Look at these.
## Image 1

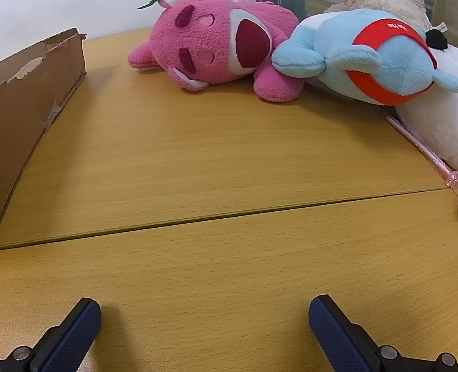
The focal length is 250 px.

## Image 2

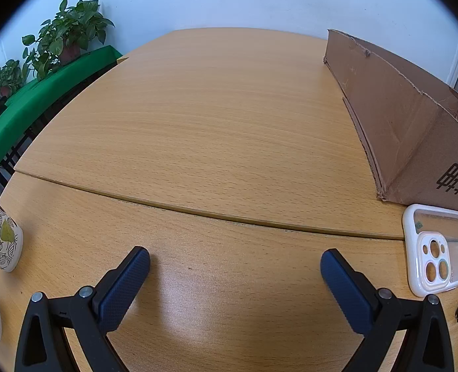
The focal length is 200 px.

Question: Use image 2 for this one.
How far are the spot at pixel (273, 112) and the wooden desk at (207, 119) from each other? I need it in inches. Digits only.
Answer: 2.7

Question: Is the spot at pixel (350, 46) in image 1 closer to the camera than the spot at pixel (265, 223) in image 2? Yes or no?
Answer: No.

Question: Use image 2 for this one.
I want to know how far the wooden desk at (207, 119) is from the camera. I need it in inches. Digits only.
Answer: 7.4

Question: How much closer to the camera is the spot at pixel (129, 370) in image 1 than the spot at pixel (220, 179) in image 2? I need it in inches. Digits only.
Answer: 2.5

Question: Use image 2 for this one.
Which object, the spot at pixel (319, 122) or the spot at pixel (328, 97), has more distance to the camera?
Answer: spot at pixel (328, 97)

